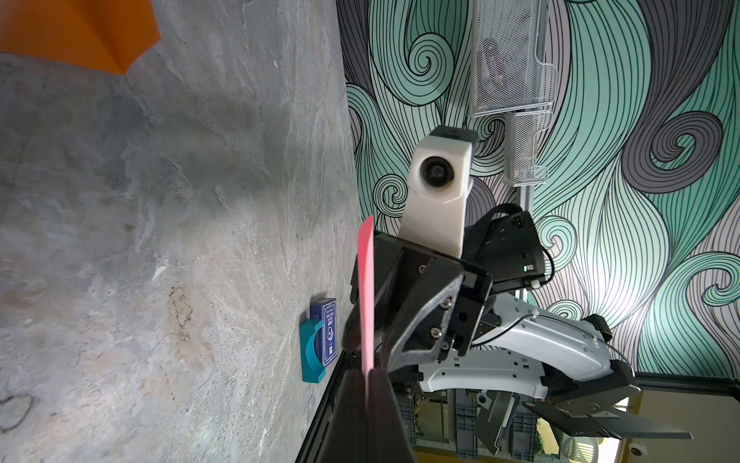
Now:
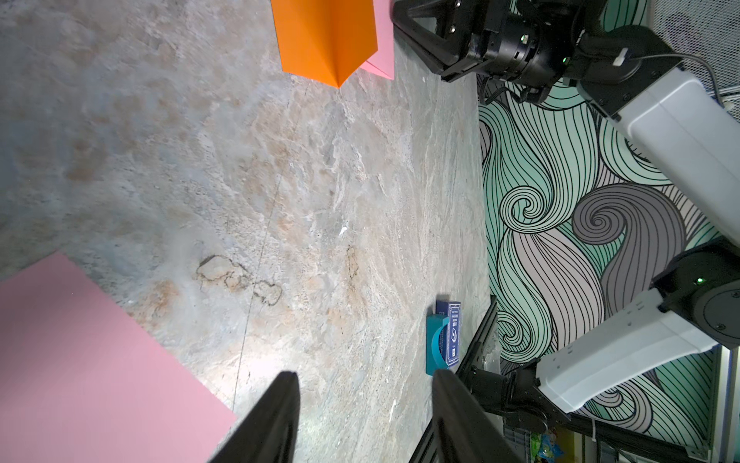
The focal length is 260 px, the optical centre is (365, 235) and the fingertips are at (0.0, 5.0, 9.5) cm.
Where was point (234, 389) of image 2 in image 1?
out of view
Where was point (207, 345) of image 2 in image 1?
out of view
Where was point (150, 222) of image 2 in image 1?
out of view
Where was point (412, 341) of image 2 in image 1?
[283, 357]
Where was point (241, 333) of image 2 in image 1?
out of view
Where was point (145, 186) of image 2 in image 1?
out of view
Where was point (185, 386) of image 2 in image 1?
out of view
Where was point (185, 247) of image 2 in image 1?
out of view
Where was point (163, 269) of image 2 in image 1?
out of view
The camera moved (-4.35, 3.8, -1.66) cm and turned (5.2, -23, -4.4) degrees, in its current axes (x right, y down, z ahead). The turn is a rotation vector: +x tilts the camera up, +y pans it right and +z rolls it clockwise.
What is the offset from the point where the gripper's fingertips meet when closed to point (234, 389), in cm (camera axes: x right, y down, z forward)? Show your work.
Match in image 1: out of view, so can't triangulate
Estimated depth ~ 15.7 cm
Right of the camera ~ -8.0 cm
Down from the camera ~ 8.7 cm
Offset = (right, down, depth) - fingertips = (-8.0, 8.7, 15.7) - (0.0, 5.0, 9.5) = (-8.0, 3.7, 6.2) cm
Between the fingers? no
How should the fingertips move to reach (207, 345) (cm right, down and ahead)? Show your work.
Match in image 1: out of view, so can't triangulate
Estimated depth ~ 14.6 cm
Right of the camera ~ -8.9 cm
Down from the camera ~ 5.8 cm
Offset = (right, down, depth) - fingertips = (-8.9, 5.8, 14.6) - (0.0, 5.0, 9.5) = (-8.9, 0.8, 5.1) cm
Between the fingers? no
